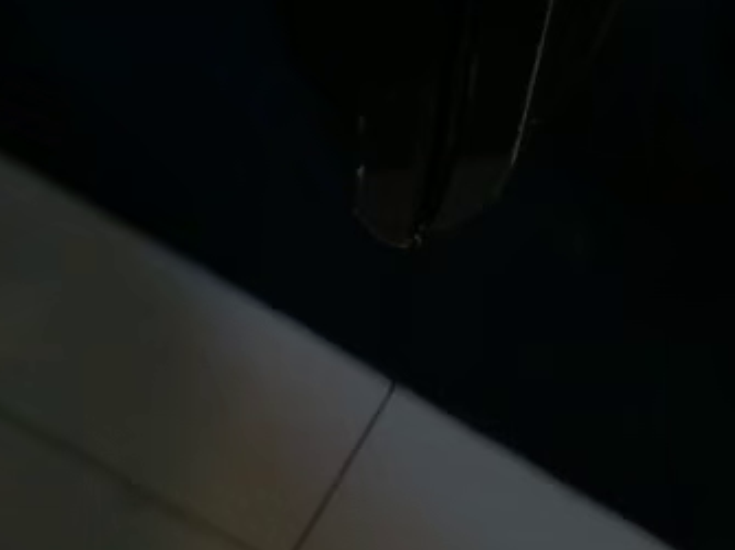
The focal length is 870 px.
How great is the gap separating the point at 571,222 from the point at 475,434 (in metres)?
0.183

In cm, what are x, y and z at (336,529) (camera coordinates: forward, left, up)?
(70.8, 2.5, -21.1)

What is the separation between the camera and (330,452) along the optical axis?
70.1 centimetres

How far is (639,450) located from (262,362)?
1.009ft

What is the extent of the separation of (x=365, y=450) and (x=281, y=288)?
14.7 centimetres

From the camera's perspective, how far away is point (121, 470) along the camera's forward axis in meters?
0.721

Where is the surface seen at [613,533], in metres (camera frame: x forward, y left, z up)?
(0.698, -0.198, -0.210)

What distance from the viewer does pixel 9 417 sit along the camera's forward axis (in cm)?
73.4

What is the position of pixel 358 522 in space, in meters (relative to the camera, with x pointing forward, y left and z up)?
(0.706, 0.007, -0.204)

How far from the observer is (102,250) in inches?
27.51

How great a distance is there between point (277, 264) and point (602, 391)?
27.4cm

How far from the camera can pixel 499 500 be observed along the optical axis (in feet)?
2.295

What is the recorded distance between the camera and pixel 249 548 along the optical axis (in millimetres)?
718

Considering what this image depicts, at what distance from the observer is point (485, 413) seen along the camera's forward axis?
694mm

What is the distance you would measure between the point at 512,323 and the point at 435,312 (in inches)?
2.38

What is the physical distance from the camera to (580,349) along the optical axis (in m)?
0.686

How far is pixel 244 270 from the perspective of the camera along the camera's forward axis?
0.692 m

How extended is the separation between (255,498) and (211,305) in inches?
6.47
